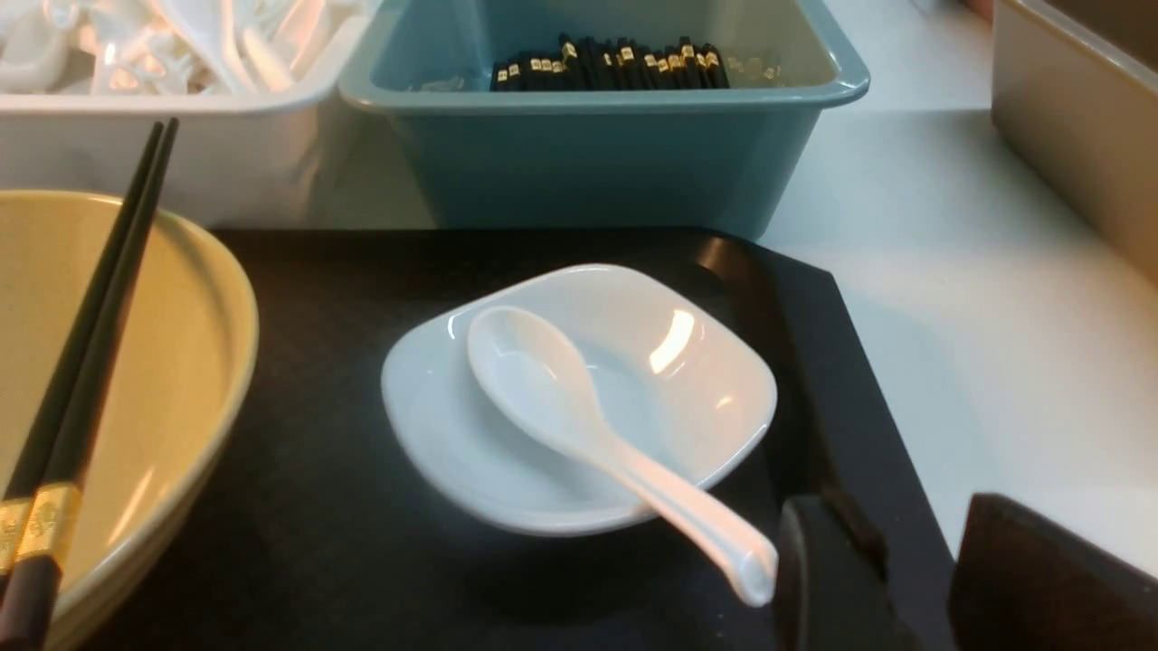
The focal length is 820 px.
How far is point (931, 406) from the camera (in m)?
0.336
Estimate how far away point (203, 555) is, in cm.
26.5
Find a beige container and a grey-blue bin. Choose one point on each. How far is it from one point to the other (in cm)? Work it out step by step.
Beige container: at (1075, 60), depth ≈ 39.9 cm
Grey-blue bin: at (640, 156), depth ≈ 36.1 cm
Difference in the image plane ≈ 21.9 cm
Depth difference = 39.9 - 36.1 = 3.8 cm
Distance = √(difference in the image plane² + depth difference²) = √(21.9² + 3.8²) = 22.2 cm
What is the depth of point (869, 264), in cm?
41.2
